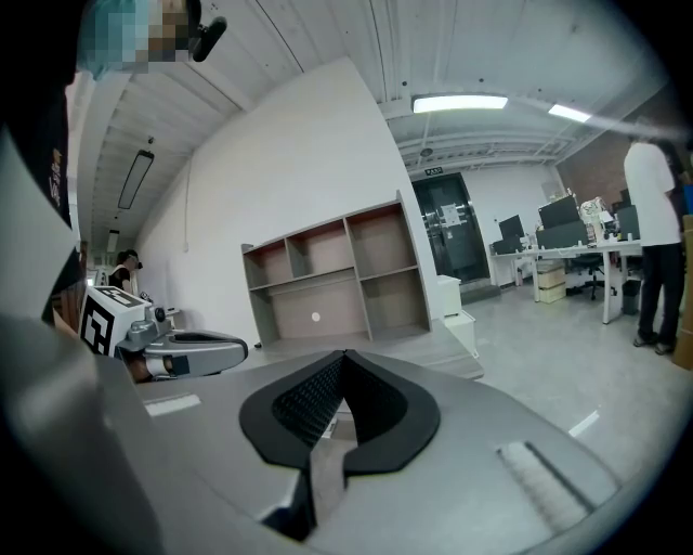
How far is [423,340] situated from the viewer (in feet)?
1.774

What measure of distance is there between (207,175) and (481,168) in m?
4.729

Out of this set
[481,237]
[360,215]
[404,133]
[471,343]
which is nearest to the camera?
[360,215]

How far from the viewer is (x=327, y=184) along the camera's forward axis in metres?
0.823

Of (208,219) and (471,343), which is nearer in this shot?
(471,343)

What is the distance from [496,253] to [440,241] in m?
1.145

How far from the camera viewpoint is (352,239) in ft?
2.406

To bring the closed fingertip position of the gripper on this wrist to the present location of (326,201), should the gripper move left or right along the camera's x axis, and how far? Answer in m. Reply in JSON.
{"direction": "left", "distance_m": 0.106}

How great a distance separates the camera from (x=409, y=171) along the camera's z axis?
2.774 meters

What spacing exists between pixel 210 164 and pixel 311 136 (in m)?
1.143

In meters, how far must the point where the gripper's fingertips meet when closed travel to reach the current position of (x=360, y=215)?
0.655

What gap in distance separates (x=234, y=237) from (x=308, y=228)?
67.8 cm

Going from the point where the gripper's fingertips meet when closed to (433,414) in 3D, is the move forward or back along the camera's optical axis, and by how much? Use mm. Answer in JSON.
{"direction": "back", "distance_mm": 64}

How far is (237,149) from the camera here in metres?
1.014

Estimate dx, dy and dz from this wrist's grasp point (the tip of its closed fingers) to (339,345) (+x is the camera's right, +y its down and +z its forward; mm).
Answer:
(-29, 276, 585)

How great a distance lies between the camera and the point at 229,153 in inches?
41.10

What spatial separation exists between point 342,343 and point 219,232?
3.963ft

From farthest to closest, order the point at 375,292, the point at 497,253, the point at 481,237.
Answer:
the point at 481,237 > the point at 497,253 > the point at 375,292

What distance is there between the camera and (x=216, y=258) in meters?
1.063

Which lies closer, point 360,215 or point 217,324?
point 360,215

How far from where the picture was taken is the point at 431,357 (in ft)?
1.405

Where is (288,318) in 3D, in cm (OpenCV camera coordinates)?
(-34.7, 27.2, 90.6)

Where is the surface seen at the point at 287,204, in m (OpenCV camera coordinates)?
(-0.353, -0.398, 0.885)

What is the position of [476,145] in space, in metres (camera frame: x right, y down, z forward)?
(2.450, -2.388, 2.114)

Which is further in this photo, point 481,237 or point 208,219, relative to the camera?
point 481,237

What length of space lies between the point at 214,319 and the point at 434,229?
3.812 metres

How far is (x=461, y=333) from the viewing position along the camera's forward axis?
906 millimetres
